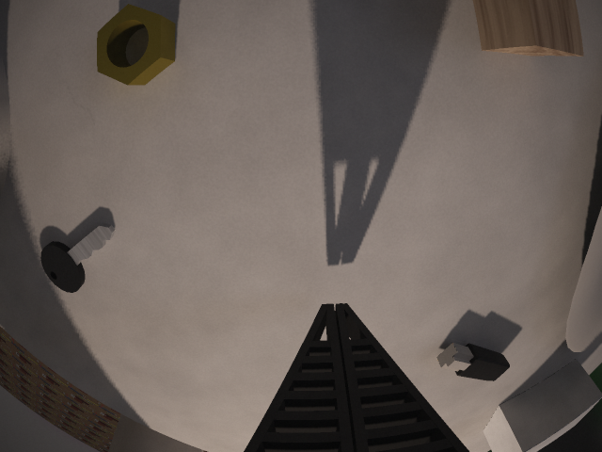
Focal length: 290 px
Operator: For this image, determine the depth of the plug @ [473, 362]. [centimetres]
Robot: 11
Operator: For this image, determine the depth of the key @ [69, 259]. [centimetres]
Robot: 8
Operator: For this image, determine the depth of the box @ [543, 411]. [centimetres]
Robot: 14
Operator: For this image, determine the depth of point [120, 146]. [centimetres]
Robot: 7
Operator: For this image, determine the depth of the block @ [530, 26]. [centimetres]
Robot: 4
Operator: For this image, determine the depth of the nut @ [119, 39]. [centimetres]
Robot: 5
